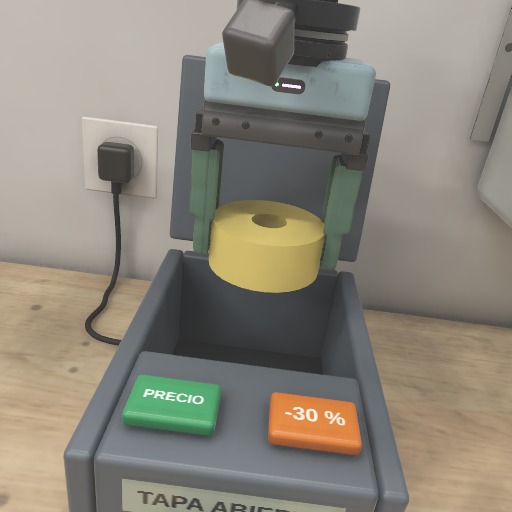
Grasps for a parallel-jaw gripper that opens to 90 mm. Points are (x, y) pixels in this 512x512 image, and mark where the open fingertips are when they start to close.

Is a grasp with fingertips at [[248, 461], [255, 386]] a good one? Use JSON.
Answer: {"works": false, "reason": "misses"}

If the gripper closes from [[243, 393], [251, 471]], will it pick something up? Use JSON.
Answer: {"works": false, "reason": "misses"}

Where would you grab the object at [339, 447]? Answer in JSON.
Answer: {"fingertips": [[309, 392], [315, 469]]}

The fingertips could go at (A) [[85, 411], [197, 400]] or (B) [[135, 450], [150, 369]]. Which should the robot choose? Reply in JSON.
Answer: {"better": "B", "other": "finger_hits_object"}

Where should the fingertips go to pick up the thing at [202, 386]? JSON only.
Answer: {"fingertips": [[163, 449], [183, 375]]}

